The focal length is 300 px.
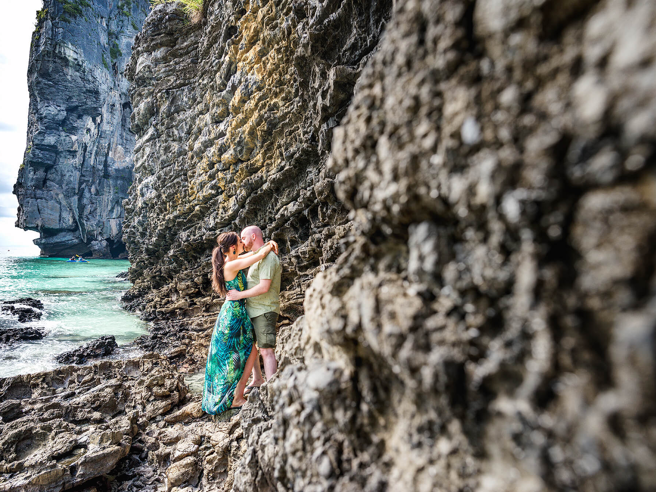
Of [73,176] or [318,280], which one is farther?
[73,176]

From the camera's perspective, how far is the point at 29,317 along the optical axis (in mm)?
10494

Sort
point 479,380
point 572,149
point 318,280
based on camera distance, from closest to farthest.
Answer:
point 572,149 < point 479,380 < point 318,280

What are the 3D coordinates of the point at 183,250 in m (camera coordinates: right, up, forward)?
(-4.85, -0.15, 10.30)

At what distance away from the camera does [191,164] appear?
986 centimetres

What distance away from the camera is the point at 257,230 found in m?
4.10

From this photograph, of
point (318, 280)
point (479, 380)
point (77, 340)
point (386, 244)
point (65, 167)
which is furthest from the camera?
point (65, 167)

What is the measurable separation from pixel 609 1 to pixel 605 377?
0.96 m

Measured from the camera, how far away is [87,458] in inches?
105

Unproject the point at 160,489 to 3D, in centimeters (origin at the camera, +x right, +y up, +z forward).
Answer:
(-143, -209, 263)

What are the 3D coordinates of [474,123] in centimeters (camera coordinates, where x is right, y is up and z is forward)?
(48, 40, 100)

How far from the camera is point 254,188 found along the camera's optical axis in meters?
7.20

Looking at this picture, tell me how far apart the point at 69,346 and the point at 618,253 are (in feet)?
33.0

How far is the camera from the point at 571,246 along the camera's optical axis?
822 millimetres

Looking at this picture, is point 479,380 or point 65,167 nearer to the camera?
point 479,380

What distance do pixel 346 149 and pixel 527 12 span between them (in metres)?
0.87

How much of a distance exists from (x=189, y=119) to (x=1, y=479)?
9711mm

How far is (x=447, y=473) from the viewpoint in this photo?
1.05m

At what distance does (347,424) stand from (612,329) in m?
1.07

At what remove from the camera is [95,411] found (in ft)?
12.1

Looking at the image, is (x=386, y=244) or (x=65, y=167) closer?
(x=386, y=244)

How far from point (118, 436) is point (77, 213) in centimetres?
5393

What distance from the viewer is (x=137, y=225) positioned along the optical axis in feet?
45.6
